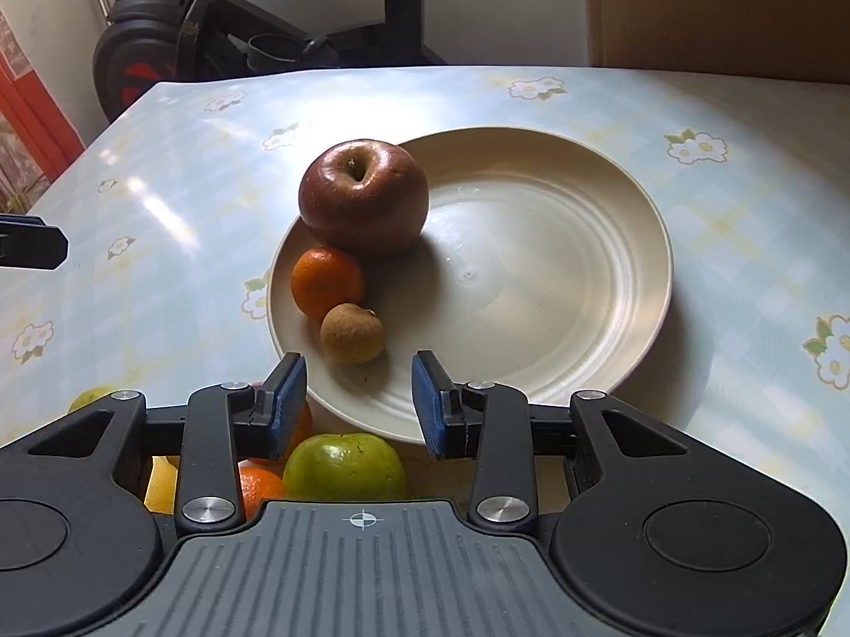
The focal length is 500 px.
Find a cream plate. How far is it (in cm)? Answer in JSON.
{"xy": [548, 247], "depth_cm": 24.1}
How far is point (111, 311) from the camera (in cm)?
31.2
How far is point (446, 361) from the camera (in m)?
0.22
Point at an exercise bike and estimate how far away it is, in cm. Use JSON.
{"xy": [237, 9], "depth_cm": 82.2}
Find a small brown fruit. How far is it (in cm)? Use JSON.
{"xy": [352, 332], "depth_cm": 21.5}
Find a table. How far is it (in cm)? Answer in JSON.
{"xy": [749, 247], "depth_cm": 20.5}
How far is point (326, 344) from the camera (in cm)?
22.1
